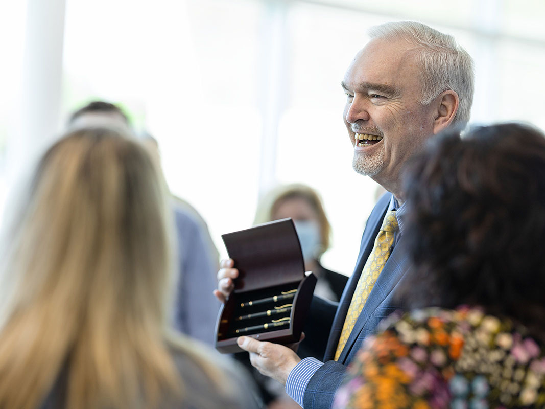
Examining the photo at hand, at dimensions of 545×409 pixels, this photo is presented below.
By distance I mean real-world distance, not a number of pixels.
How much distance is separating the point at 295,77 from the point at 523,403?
4990 mm

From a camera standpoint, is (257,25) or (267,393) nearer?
(267,393)

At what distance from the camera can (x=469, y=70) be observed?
6.92 feet

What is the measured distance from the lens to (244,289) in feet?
6.58

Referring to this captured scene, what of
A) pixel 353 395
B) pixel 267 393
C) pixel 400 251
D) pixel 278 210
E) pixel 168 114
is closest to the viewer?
pixel 353 395

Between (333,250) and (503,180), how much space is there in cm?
505

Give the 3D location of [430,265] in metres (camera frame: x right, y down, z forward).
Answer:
(0.28, 0.11, 1.14)

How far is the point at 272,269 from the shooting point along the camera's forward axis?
1.98 meters

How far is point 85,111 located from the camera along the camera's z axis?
297 centimetres

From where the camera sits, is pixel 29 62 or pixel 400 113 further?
pixel 29 62

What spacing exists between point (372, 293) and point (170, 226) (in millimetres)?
744

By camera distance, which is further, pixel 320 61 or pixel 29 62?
pixel 320 61

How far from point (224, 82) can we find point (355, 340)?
4152 millimetres

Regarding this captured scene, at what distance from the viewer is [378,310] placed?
168cm

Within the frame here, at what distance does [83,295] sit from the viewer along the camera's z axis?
3.42ft

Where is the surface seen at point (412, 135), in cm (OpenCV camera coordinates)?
(43, -21, 201)

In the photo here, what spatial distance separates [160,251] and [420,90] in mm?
1181

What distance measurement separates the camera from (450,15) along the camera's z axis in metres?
6.22

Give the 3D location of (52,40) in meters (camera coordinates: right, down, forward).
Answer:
(-1.53, -1.14, 4.51)

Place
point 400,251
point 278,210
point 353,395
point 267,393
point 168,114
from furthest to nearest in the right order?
point 168,114 → point 278,210 → point 267,393 → point 400,251 → point 353,395

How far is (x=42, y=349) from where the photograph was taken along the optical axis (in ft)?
3.27

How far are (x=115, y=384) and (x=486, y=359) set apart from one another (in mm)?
580

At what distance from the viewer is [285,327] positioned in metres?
1.83
